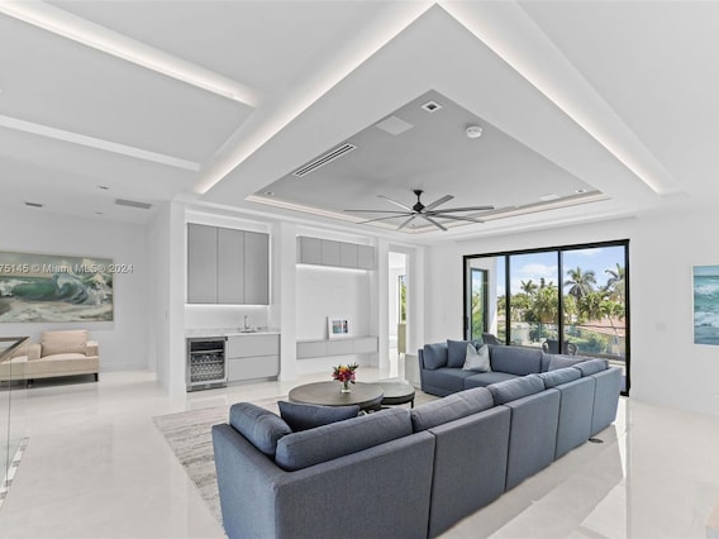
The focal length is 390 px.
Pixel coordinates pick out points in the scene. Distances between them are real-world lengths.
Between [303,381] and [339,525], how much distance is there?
16.6 ft

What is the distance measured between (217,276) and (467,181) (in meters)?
4.19

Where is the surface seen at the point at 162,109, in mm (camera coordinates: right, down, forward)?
(-1461, -1194, 2996)

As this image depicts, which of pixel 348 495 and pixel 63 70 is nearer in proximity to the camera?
pixel 348 495

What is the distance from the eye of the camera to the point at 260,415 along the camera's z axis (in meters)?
2.18

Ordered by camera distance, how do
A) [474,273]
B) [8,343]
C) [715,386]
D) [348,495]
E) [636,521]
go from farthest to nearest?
[474,273] → [715,386] → [8,343] → [636,521] → [348,495]

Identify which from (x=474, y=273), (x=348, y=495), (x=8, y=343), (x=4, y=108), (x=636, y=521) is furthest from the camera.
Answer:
(x=474, y=273)

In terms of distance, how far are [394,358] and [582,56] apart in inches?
325

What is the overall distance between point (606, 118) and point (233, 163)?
3.46 metres

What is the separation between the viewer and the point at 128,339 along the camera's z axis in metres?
7.62

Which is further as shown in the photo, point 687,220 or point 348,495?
point 687,220

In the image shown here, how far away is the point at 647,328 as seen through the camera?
5.53m

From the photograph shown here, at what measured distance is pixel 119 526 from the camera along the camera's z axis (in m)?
2.51

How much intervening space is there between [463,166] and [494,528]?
3395 millimetres

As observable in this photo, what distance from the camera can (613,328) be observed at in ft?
19.7

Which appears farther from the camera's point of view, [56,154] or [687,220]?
[687,220]

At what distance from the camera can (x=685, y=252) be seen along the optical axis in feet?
17.0

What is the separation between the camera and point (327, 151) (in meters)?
3.83

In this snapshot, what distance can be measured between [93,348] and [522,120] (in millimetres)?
7088

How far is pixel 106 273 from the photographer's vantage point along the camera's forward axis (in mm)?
7451

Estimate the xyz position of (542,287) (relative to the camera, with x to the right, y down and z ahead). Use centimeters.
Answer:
(329, 33, 692)

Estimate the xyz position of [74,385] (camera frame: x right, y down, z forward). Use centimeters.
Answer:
(-445, 181, 634)

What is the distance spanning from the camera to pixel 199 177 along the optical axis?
4.66m
